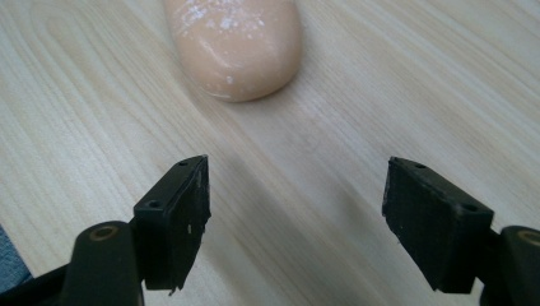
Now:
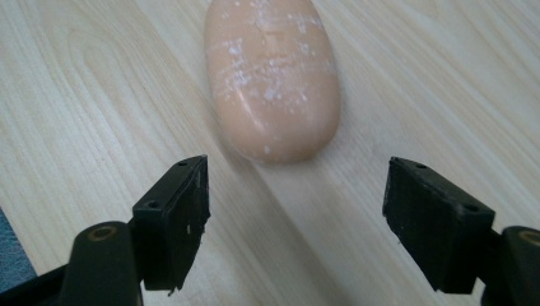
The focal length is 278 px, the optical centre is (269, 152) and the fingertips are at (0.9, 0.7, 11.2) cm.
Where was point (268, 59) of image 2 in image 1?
out of view
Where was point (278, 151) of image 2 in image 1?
[241, 79]
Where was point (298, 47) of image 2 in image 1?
out of view
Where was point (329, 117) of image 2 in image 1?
[289, 41]
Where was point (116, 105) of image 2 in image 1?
[83, 69]
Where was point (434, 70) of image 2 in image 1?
out of view
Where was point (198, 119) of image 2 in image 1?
[164, 72]
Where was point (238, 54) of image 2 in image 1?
out of view
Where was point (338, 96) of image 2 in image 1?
[297, 23]
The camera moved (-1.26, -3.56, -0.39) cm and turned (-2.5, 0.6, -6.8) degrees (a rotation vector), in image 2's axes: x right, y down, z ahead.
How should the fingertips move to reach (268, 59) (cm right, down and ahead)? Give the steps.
Same point in image 1: out of view, so can't triangulate
Depth by eye ~ 11.7 cm
Right of the camera = (x - centre x) * depth / focal length = (268 - 269) * 11.7 / 278 = 0.0 cm
Down from the camera = (y - centre y) * depth / focal length = (59 - 152) * 11.7 / 278 = -3.9 cm
Offset = (right, down, depth) - fingertips = (0.0, -3.9, 11.7) - (0.9, 0.7, 11.2) = (-0.9, -4.6, 0.5) cm
Would the fingertips close on that exact spot? no
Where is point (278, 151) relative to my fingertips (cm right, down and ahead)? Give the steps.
Same point in image 1: (241, 79)
Lens distortion: small
With the camera's turn undone = (241, 79) rotated by (2.5, -0.6, 6.8) degrees = (247, 63)
Shift in y = 63 - 151 = -88 px
Pixels from centre = 63 - 152 = -89 px
Depth = (focal length * move down - pixels from centre * move ahead) / shift = (278 * (-3.56) - (-89) * (-0.39)) / (-88) = (-989.68 - 34.71) / (-88) = -1024.39 / (-88) = 11.6 cm
Right of the camera = (x - centre x) * depth / focal length = (278 - 269) * 11.6 / 278 = 0.4 cm
Down from the camera = (y - centre y) * depth / focal length = (151 - 152) * 11.6 / 278 = 0.0 cm
Offset = (right, down, depth) - fingertips = (0.4, 0.0, 11.6) - (0.9, 0.7, 11.2) = (-0.5, -0.7, 0.4) cm
Would the fingertips close on that exact spot? maybe
